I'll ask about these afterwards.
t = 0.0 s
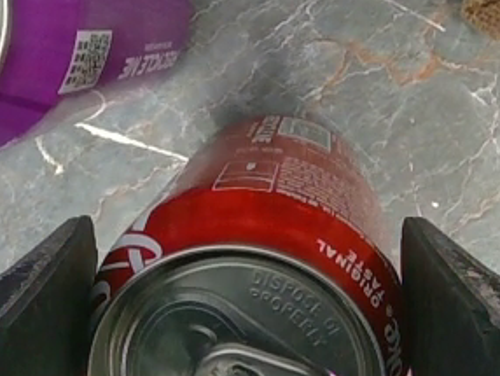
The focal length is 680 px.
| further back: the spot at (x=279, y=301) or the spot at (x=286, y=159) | The spot at (x=286, y=159). |
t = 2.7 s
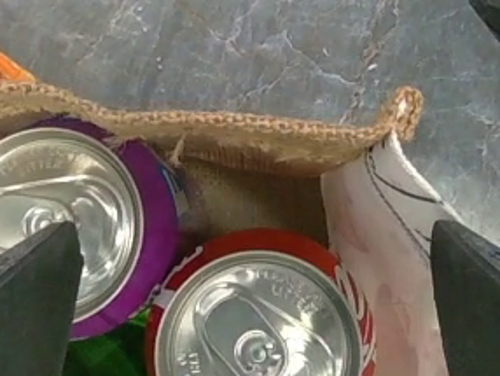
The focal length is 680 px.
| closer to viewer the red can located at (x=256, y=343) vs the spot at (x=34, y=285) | The spot at (x=34, y=285). |
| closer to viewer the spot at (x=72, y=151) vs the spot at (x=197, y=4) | The spot at (x=72, y=151). |
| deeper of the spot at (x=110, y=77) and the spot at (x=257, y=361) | The spot at (x=110, y=77). |
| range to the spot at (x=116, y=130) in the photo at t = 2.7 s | 15.6 centimetres. |
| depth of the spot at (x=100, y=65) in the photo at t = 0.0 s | 14.7 centimetres. |
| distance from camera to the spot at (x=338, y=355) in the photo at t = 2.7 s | 18.0 centimetres. |
